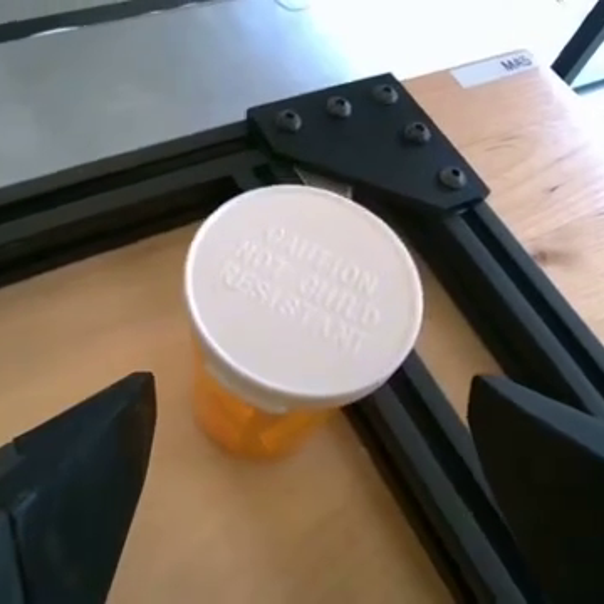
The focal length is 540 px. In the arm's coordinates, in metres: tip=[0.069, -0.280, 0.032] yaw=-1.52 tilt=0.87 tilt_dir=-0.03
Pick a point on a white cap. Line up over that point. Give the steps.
White cap: pixel (306, 311)
Where the gripper would land: (319, 390)
Offset right in the picture ≈ -0.006 m
Offset up in the picture ≈ 0.008 m
Picture right, in the arm's axes = (cos(yaw), sin(yaw)) = (cos(-1.52), sin(-1.52)) = (0.051, -0.999)
Picture up, in the arm's axes = (-sin(yaw), cos(yaw)) = (0.999, 0.051)
Move = offset right × picture right + offset up × picture up = -0.006 × (0.051, -0.999) + 0.008 × (0.999, 0.051) = (0.008, 0.006) m
Target = tip + move = (0.069, -0.280) + (0.008, 0.006) = (0.077, -0.274) m
Distance to move = √(0.008² + 0.006²) = 0.010 m
Lined up already (within 0.02 m)? 0.010 < 0.02, so yes
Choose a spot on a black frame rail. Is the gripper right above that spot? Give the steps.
Black frame rail: pixel (440, 421)
Where the gripper would land: (319, 390)
Offset right in the picture ≈ 0.037 m
Offset up in the picture ≈ 0.003 m
Picture right, in the arm's axes = (cos(yaw), sin(yaw)) = (cos(-1.52), sin(-1.52)) = (0.051, -0.999)
Picture up, in the arm's axes = (-sin(yaw), cos(yaw)) = (0.999, 0.051)
Move = offset right × picture right + offset up × picture up = 0.037 × (0.051, -0.999) + 0.003 × (0.999, 0.051) = (0.005, -0.037) m
Target = tip + move = (0.069, -0.280) + (0.005, -0.037) = (0.074, -0.317) m
Distance to move = √(0.005² + (-0.037)²) = 0.037 m
Lined up (within 0.02 m)? 0.037 ≥ 0.02, so no
